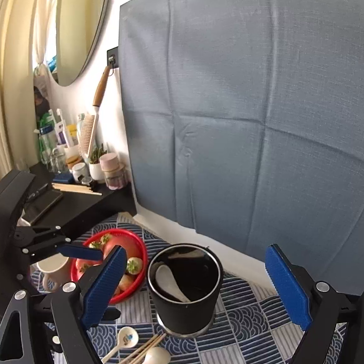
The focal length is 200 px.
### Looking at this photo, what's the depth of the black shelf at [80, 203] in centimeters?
The black shelf at [80, 203] sits about 52.9 cm away.

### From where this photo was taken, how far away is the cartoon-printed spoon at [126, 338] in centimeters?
Around 26.6 cm.

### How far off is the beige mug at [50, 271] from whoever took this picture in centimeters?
That's 31.7 cm.

